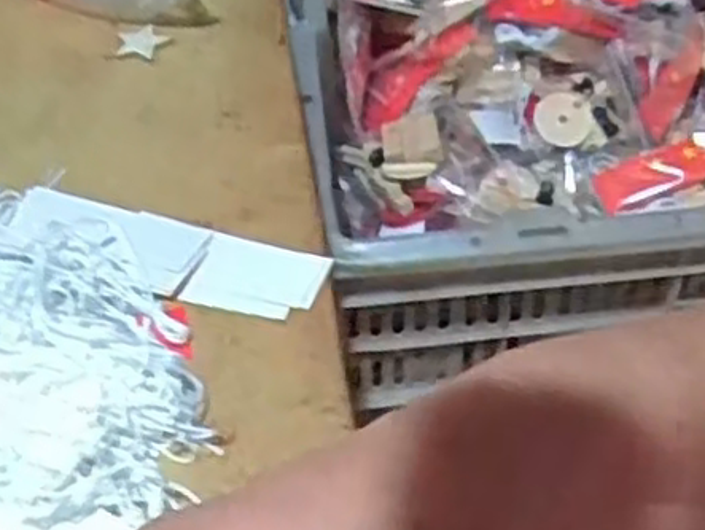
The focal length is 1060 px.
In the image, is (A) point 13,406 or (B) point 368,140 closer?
(A) point 13,406

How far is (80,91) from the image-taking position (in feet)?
1.64

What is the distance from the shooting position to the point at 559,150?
0.61 metres

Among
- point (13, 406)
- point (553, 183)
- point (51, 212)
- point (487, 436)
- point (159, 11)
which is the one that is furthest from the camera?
point (553, 183)

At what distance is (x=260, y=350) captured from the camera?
40.0 cm

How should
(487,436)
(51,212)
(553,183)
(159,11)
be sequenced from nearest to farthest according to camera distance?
(487,436)
(51,212)
(159,11)
(553,183)

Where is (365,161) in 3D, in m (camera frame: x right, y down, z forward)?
(0.008, -0.061, 0.625)

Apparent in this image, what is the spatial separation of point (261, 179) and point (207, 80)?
0.222 feet

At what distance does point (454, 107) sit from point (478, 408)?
16.91 inches

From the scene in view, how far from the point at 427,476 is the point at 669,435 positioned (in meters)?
0.07

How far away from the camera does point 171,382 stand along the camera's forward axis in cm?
37.1

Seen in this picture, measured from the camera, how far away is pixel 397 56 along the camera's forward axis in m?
0.63

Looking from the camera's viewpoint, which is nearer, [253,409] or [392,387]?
[253,409]

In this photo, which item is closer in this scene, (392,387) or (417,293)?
(417,293)

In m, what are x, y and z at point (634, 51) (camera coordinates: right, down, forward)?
(0.161, -0.122, 0.601)

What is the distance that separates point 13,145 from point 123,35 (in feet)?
0.28

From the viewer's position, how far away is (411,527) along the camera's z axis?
0.642 feet

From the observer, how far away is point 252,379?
1.289ft

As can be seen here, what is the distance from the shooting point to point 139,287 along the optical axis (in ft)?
1.36

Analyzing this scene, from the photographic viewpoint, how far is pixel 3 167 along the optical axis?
471mm

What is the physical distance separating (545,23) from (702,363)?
0.39 meters

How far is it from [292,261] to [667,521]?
19.4 centimetres

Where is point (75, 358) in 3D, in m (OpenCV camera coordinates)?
(-0.094, 0.032, 0.361)
